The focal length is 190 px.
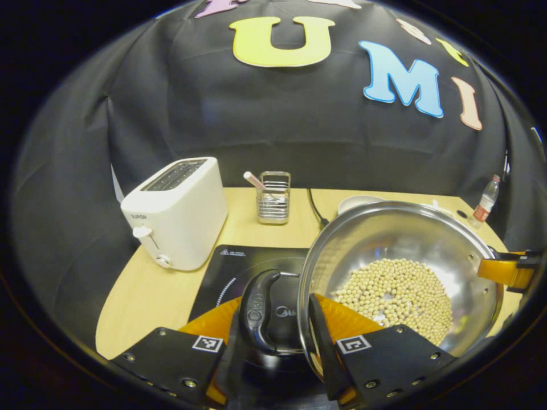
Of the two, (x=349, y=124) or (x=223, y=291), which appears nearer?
(x=223, y=291)

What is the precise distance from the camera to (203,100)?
0.46 metres

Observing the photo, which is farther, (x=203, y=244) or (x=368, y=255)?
(x=203, y=244)

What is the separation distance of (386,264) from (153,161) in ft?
2.54

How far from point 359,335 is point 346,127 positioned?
59.4 cm

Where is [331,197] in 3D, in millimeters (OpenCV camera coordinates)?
(186, -29, 566)

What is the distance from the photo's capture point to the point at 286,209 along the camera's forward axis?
448mm

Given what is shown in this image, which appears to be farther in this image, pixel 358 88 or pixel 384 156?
pixel 384 156

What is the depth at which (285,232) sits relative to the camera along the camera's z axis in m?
0.43

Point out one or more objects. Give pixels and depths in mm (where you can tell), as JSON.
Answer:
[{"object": "white toaster", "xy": [176, 213], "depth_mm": 258}, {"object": "black induction cooktop", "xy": [228, 265], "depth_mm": 279}, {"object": "wire holder", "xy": [274, 197]}, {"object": "cable", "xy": [314, 207]}, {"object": "steel pot", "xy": [402, 238], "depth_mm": 213}]

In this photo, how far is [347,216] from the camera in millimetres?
191

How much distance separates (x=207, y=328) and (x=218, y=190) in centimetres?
37.2

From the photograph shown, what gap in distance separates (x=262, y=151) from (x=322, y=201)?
263 millimetres

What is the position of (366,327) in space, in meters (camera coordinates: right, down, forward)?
(0.051, 0.078, 0.069)

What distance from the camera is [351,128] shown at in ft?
1.63

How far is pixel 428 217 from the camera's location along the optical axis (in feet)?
0.62

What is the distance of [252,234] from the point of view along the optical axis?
42.9 centimetres

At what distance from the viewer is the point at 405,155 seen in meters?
0.52
